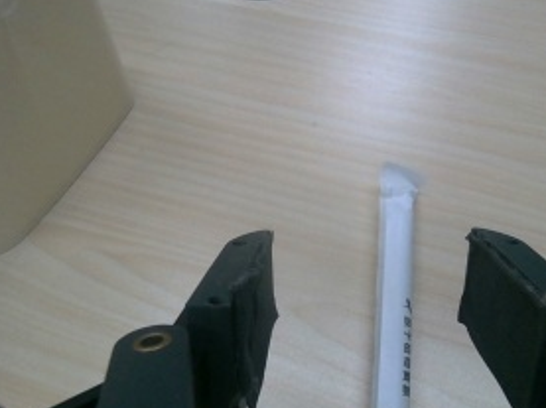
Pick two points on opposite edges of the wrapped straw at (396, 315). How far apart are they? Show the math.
True size ~ 1.5 cm
Endpoints: (377, 315), (411, 316)
Size in the image = sqrt((411 - 377)**2 + (316 - 315)**2) = 34 px
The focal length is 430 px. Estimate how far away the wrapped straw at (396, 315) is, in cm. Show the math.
Distance = focal length * true size / size in the image = 430 * 1.5 / 34 = 19.0 cm
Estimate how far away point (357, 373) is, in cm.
18.0
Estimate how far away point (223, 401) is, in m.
0.075
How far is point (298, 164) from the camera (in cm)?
24.3
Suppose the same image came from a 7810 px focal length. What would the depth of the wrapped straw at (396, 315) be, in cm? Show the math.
Distance = focal length * true size / size in the image = 7810 * 1.5 / 34 = 344.6 cm
